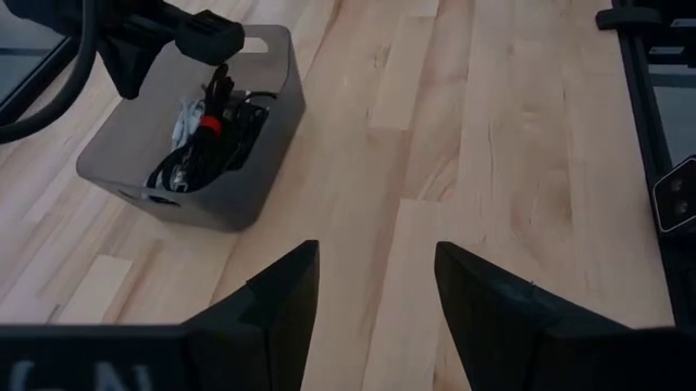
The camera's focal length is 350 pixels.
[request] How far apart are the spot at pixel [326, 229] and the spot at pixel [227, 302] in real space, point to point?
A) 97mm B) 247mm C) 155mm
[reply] B) 247mm
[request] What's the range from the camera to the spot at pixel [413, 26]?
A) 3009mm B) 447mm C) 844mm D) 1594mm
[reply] B) 447mm
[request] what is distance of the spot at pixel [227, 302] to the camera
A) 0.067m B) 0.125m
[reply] A) 0.067m
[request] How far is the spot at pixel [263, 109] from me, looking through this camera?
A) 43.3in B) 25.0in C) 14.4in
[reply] C) 14.4in
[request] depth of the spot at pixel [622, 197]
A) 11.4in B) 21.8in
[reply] A) 11.4in
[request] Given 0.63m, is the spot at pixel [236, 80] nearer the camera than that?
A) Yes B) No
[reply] A) Yes
